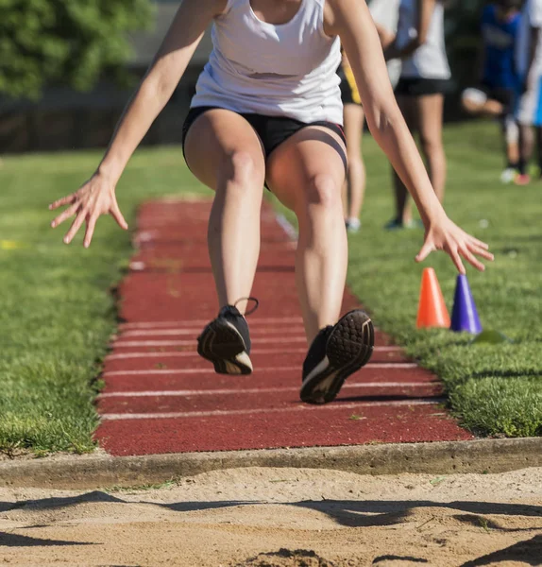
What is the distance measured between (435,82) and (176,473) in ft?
44.3

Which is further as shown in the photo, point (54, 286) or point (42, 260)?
point (42, 260)

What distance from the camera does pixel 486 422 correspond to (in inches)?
387

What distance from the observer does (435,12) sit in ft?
75.1

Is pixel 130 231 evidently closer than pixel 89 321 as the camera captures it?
No

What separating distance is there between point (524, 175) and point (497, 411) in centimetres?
2625

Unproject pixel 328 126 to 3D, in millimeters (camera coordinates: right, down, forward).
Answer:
(252, -693, 9805)

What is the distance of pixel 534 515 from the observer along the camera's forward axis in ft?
26.2

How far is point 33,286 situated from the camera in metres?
18.8

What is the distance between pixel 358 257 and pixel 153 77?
1143cm

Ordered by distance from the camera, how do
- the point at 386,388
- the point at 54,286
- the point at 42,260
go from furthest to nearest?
the point at 42,260 → the point at 54,286 → the point at 386,388

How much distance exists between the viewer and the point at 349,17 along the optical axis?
8937 millimetres

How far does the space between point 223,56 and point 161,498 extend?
82.1 inches

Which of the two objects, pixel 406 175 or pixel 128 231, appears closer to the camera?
pixel 406 175

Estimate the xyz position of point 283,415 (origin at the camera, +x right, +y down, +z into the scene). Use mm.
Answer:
(61, 631, 10648)

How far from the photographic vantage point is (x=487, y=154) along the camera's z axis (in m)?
54.9

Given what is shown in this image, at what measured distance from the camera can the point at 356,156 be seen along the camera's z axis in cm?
2292

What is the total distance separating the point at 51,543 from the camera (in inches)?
295

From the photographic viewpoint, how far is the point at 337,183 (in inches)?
363

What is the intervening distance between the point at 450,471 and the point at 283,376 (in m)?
3.13

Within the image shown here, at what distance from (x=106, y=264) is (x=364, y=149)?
147ft

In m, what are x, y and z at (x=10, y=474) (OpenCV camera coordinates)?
(-1.07, 0.79, 9.16)

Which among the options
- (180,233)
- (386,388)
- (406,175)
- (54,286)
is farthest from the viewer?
(180,233)
